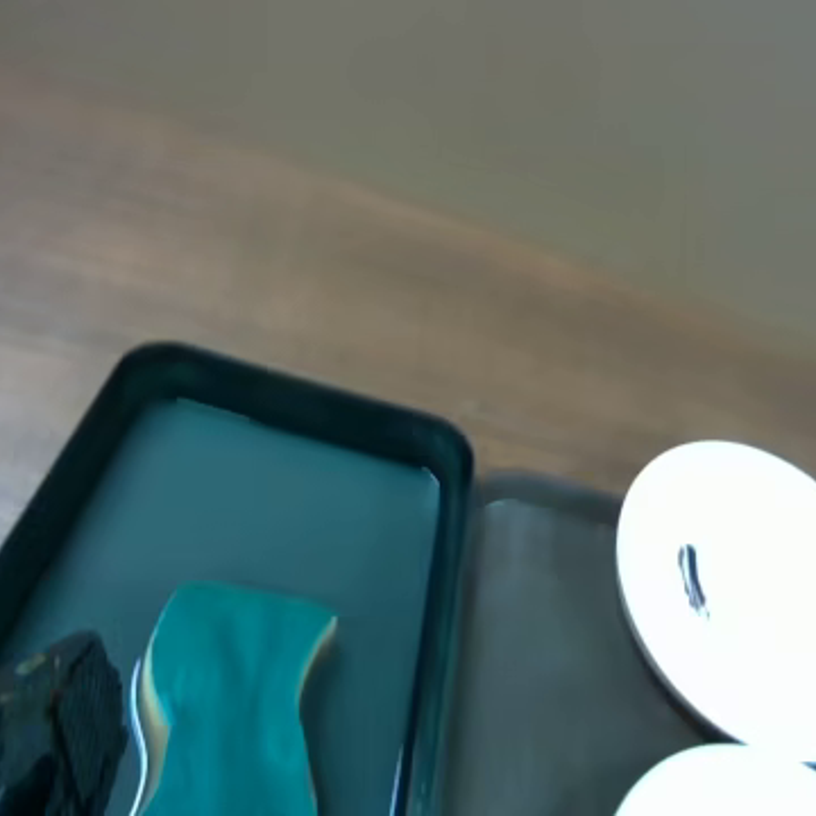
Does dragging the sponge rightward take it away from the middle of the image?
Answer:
no
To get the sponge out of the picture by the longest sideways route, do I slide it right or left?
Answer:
right
